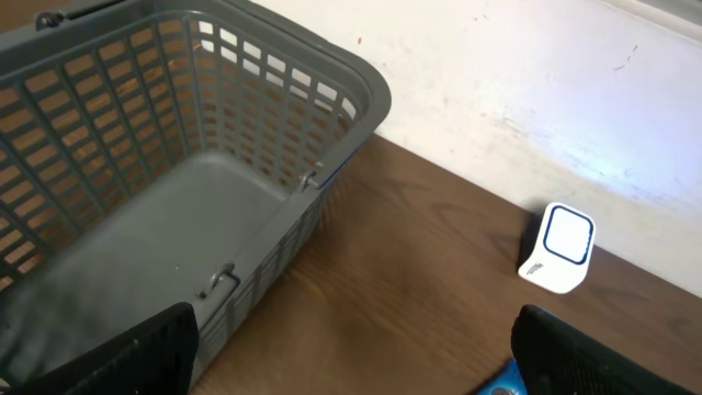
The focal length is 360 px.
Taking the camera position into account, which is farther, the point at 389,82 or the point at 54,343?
the point at 389,82

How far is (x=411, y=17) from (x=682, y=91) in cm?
36.9

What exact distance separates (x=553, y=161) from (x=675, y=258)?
28.0 cm

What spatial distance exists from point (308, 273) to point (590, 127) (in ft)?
1.546

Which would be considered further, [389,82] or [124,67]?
[389,82]

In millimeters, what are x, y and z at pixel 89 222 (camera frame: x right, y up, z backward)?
(-324, -30, -433)

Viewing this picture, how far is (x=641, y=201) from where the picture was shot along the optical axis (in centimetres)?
57.0

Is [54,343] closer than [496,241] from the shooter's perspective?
Yes

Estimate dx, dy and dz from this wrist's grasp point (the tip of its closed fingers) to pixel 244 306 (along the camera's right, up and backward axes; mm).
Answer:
(-111, -77, -267)

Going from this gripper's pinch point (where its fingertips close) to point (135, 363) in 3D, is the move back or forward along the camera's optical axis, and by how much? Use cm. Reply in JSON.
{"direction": "back", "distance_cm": 2.6}

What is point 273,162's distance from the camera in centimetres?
51.7

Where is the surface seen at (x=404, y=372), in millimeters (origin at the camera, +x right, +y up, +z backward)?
(67, -229, -465)

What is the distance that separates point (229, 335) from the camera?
409mm

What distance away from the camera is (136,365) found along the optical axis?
0.070 metres

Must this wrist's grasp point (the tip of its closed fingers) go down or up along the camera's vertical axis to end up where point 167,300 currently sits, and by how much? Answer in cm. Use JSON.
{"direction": "down", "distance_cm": 9.1}

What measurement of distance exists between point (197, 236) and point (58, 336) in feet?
0.585

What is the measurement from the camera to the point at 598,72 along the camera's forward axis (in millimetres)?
475

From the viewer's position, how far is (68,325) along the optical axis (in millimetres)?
393

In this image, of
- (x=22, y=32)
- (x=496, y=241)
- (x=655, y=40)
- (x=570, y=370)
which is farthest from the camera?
(x=496, y=241)

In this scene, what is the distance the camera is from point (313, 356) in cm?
45.5

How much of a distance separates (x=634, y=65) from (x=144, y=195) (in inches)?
26.55

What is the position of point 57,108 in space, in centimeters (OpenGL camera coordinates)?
(-27.2, 8.2, -32.4)

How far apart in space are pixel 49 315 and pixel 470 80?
25.03 inches

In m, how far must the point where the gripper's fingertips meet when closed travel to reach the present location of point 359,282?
0.442

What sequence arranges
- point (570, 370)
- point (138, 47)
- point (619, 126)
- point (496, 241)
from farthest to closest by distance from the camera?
point (496, 241), point (619, 126), point (138, 47), point (570, 370)

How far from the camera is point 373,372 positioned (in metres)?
0.458

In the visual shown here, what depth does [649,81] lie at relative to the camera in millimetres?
456
